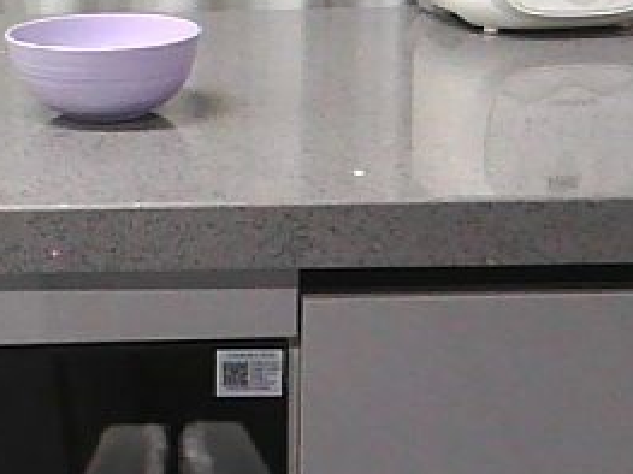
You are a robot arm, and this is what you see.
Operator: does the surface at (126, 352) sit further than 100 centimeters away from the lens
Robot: No.
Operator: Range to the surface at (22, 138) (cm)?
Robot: The depth is 74.9 centimeters.
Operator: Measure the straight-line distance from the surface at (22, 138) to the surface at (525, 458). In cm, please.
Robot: Straight line: 36.3 centimeters.
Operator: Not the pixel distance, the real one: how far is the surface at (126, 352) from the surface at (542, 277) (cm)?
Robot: My estimate is 23.6 centimeters.
